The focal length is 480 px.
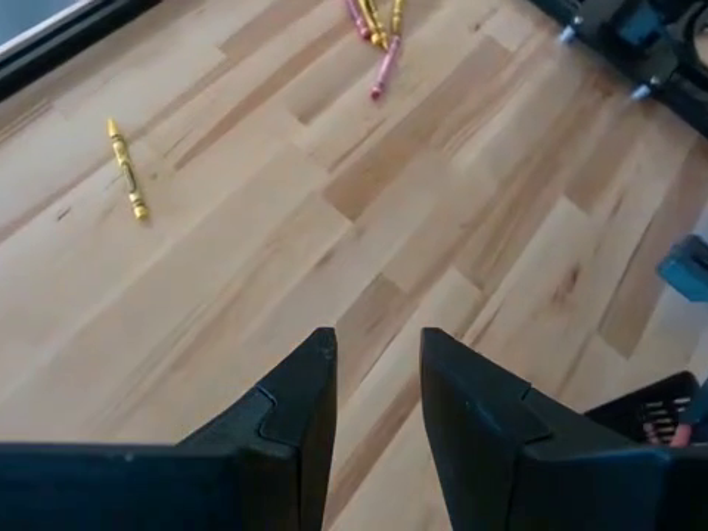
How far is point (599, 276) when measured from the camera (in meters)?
0.454

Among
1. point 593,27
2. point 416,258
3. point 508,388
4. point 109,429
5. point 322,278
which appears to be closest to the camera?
point 508,388

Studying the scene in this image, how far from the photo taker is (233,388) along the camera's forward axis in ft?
1.121

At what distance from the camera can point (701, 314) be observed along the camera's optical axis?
0.468 m

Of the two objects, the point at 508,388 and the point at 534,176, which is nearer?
the point at 508,388

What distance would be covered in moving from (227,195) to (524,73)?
352 mm

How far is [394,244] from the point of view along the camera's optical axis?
0.414 metres

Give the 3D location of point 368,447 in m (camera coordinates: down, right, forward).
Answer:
(0.134, 0.010, 0.350)

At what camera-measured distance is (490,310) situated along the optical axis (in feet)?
1.359

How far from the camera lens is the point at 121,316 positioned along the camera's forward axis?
340 mm

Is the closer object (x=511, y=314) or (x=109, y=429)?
(x=109, y=429)

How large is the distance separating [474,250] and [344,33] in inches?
10.05

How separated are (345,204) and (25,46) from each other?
0.289 m

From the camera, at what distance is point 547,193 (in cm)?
47.4

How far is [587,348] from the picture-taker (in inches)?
16.68

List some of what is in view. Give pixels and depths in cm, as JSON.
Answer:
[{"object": "worktop", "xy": [233, 295], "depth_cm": 36.4}, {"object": "lone yellow crayon", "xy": [127, 170], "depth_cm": 37.5}]

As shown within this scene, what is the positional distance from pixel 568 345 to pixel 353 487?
0.732 feet

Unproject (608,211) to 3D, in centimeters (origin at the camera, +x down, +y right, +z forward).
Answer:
(-5.4, 25.5, 48.4)
